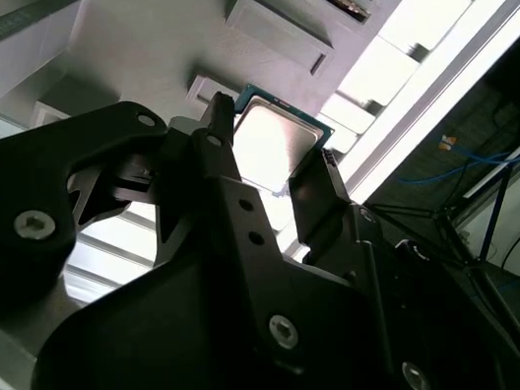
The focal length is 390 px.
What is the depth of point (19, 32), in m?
0.146
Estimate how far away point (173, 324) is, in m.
0.065
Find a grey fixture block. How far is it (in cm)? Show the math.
Pixel: (251, 18)
Opposite edges: (233, 8), (328, 63)
Size in the image = √((328 - 233)² + (63 - 8)²) = 110 px
Physical size ≈ 5.8 cm
Depth = focal length · physical size / size in the image = 390 · 5.8 / 110 = 20.6 cm
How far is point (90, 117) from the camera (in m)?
0.101
